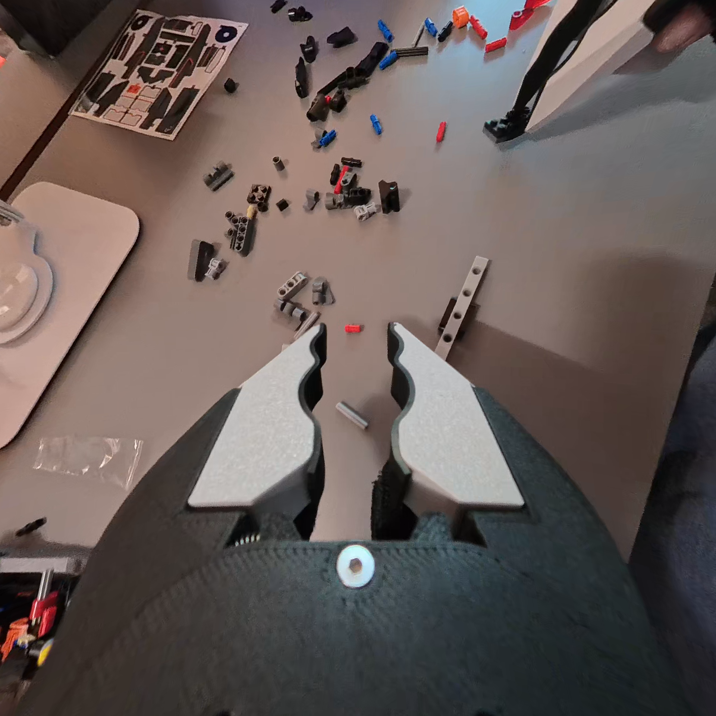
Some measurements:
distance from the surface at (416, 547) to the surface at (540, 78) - 272 millimetres
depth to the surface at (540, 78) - 190 millimetres
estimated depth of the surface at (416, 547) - 51 millimetres
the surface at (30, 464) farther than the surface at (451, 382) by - 129 millimetres
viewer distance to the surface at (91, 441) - 220 millimetres
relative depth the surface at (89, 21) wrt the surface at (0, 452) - 131 millimetres
